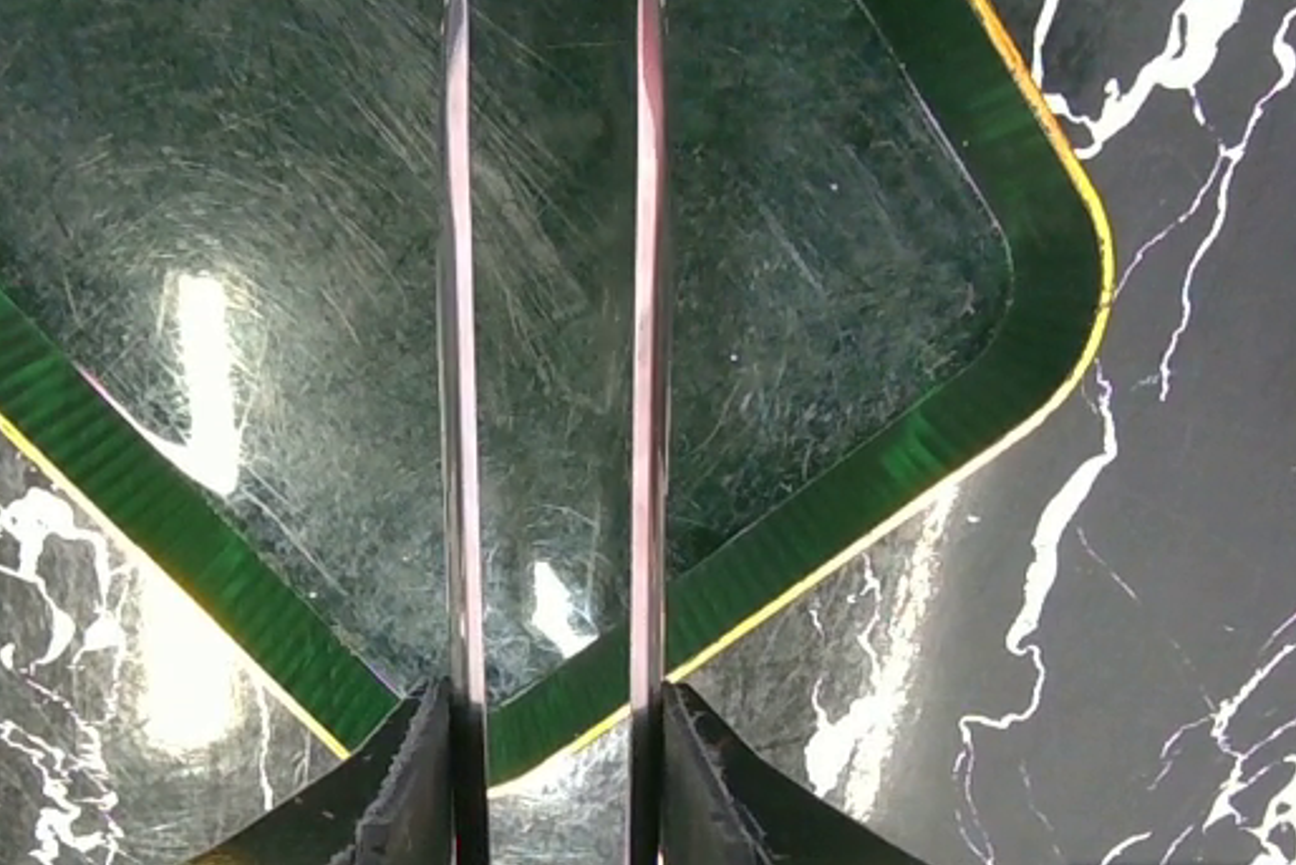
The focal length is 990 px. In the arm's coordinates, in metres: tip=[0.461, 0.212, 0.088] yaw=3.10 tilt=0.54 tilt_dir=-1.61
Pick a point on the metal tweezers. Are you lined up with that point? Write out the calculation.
Metal tweezers: at (475, 740)
Spot straight below the gripper: (559, 556)
Gap right in the image ≈ -0.010 m
Gap up in the image ≈ 0.003 m
Image right, in the arm's axes = (cos(yaw), sin(yaw)) = (cos(3.10), sin(3.10)) = (-0.999, 0.042)
Image up, in the arm's axes = (-sin(yaw), cos(yaw)) = (-0.042, -0.999)
Move = gap right × image right + gap up × image up = -0.010 × (-0.999, 0.042) + 0.003 × (-0.042, -0.999) = (0.010, -0.003) m
Target = tip + move = (0.461, 0.212) + (0.010, -0.003) = (0.471, 0.209) m
Length of the move = √(0.010² + (-0.003)²) = 0.010 m
Lined up (within 0.02 m)? 0.010 < 0.02, so yes
